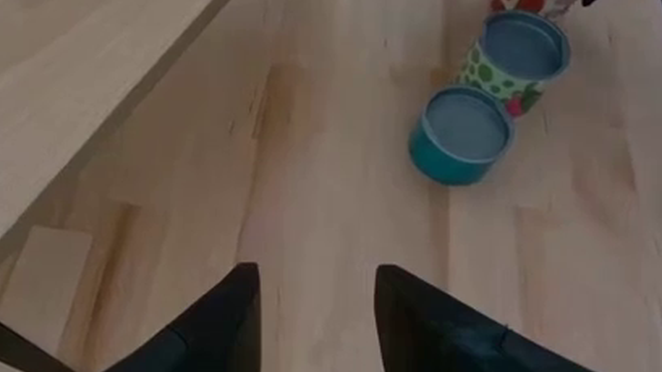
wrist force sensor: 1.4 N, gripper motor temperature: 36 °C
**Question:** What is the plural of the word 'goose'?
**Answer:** Geese

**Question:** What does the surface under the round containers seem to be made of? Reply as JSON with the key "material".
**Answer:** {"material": "wood"}

**Question:** Distance of the tuna can at column 463, row 133 from the lens (cm)? Return JSON.
**Answer:** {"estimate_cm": 36.8}

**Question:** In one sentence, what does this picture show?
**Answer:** It shows a dark two-fingered gripper over a pale wooden surface with a few small, colourful round containers on it.

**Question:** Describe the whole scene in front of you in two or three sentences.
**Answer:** A light wooden surface fills most of the view, with a few small round containers close together towards the upper right; one has teal sides and another has a green spotted pattern. A pale board edge cuts across the upper left corner. My two dark gripper fingers reach in from the bottom.

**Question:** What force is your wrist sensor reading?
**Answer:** 1.4 N

